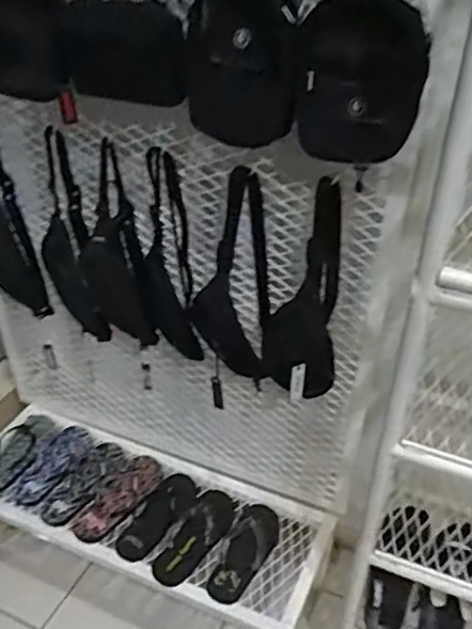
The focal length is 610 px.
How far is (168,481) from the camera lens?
144.3 cm

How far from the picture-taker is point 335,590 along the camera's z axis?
1.58 metres

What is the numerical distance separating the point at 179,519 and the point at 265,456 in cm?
23.7

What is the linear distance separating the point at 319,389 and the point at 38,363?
783 mm

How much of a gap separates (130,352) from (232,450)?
325mm

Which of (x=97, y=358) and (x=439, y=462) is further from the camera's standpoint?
(x=97, y=358)

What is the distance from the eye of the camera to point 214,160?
3.730 ft

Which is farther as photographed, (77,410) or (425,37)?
(77,410)

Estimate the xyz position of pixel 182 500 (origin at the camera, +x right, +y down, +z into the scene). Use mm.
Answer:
(-124, 429, 1391)

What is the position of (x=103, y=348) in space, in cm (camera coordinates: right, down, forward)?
(-30.6, 8.0, 142.0)

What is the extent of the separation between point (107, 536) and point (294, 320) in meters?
0.67

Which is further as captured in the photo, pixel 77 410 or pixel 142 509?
pixel 77 410

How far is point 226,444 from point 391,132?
812 mm

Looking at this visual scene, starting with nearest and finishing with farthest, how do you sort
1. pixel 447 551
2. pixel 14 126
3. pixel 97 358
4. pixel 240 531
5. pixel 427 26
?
1. pixel 427 26
2. pixel 447 551
3. pixel 14 126
4. pixel 240 531
5. pixel 97 358

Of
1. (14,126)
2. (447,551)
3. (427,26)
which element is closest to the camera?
(427,26)

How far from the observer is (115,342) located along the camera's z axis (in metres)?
1.40

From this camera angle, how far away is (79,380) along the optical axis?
1542 mm

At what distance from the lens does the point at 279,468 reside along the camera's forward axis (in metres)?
1.38

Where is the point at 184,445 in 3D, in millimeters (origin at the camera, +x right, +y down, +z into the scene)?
(-127, 324, 1491)

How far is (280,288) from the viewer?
1168mm

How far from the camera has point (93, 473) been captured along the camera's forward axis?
1474 mm

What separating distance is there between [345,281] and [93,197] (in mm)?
521

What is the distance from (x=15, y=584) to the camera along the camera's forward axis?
1560mm
